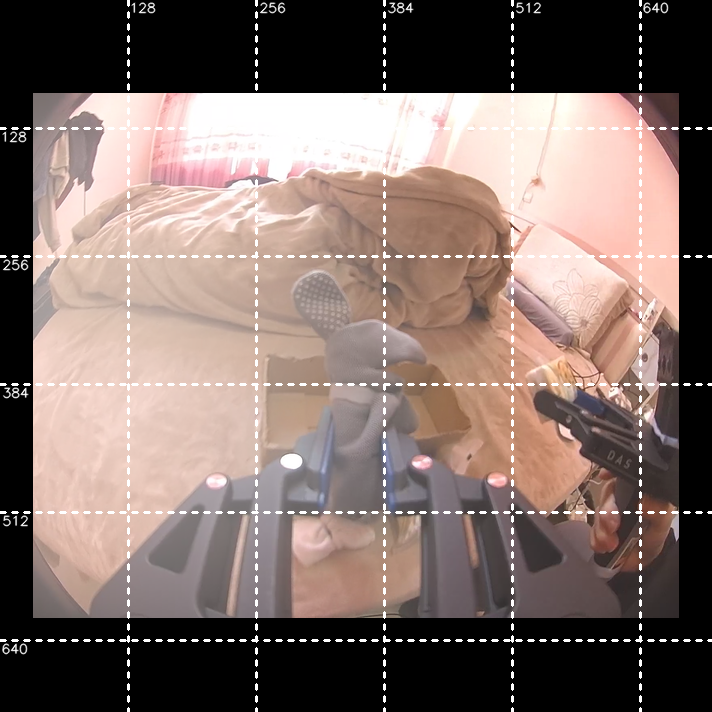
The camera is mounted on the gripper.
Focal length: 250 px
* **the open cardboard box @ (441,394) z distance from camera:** 35.2 cm.
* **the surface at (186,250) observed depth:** 34.7 cm.
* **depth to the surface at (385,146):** 193.2 cm.
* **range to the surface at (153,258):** 33.2 cm.
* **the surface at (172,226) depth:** 34.9 cm.
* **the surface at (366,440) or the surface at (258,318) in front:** The surface at (366,440).
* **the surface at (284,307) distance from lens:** 41.9 cm.
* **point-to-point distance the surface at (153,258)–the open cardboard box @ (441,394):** 57.1 cm.
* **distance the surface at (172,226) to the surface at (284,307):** 30.9 cm.
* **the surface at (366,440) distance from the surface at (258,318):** 37.6 cm.
